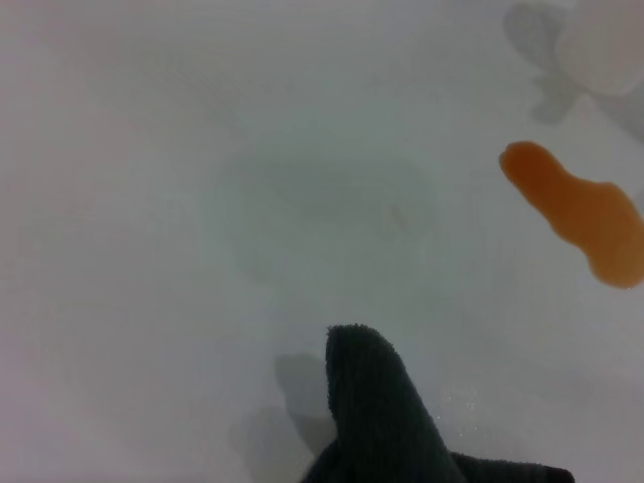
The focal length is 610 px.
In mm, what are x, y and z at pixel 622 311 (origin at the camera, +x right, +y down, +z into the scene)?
(135, 30, 273)

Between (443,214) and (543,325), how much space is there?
64mm

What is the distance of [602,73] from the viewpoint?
34.3cm

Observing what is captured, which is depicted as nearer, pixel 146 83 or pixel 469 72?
pixel 146 83

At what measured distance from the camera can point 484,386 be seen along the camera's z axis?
0.237 meters

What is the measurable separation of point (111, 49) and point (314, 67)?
0.099 metres

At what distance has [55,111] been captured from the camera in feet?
0.867

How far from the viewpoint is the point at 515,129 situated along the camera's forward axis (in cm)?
32.5

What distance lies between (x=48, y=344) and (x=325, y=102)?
0.560 feet

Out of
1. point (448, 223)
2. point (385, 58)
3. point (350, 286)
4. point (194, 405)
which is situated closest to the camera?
point (194, 405)

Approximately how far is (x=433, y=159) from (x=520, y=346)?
9.9cm

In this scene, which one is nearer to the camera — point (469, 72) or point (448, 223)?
point (448, 223)

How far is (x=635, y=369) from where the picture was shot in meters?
0.258

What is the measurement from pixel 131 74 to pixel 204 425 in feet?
0.548

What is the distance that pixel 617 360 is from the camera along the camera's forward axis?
0.258 meters

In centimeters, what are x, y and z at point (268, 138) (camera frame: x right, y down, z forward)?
(-2.2, -4.9, 28.3)

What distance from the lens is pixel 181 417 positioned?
205 millimetres

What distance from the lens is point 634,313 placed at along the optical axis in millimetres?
274

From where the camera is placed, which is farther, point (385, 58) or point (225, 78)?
point (385, 58)

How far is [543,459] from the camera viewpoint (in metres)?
0.226

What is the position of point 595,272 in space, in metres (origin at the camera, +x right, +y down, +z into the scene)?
(0.127, 0.013, 0.282)

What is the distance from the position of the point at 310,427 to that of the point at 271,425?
0.54 inches

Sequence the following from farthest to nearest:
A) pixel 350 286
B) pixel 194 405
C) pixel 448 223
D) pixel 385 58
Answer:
pixel 385 58 > pixel 448 223 > pixel 350 286 > pixel 194 405
